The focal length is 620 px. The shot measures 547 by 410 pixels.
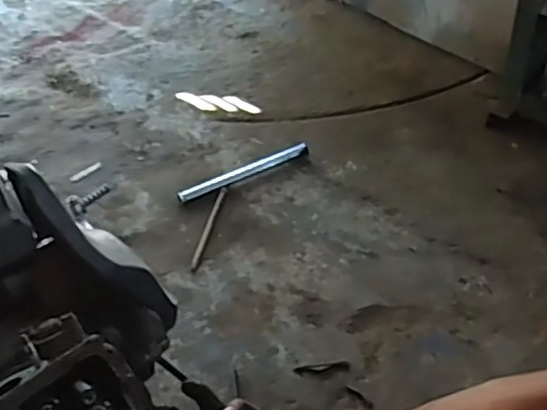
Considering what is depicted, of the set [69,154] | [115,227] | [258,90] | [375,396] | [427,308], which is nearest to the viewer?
[375,396]

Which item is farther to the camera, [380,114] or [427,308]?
[380,114]

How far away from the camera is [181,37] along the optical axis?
2044mm

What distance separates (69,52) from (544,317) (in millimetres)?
1618

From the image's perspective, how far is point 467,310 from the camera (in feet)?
3.657

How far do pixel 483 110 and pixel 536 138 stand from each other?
163 millimetres

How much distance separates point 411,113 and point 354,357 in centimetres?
76.4

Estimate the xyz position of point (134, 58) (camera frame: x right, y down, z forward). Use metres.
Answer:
(-0.435, -0.461, 1.919)

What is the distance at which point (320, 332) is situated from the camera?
1.102m

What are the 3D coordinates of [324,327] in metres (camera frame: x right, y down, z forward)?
(0.091, 0.219, 1.115)

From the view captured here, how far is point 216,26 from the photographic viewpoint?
206.0 cm

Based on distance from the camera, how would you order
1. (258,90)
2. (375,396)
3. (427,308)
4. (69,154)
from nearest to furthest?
(375,396)
(427,308)
(69,154)
(258,90)

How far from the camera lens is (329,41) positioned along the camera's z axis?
189.7cm

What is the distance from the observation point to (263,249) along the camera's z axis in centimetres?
127.0

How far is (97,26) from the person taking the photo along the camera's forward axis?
2.175 m

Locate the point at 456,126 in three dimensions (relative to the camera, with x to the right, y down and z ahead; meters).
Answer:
(0.448, -0.193, 1.543)

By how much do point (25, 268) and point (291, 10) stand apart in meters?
1.745

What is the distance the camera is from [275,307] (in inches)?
45.41

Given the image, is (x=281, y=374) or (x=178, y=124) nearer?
(x=281, y=374)

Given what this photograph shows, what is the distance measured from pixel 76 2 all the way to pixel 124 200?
130.6 cm

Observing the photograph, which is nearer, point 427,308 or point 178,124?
point 427,308

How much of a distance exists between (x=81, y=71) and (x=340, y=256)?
109.7 cm

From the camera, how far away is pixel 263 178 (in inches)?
56.39
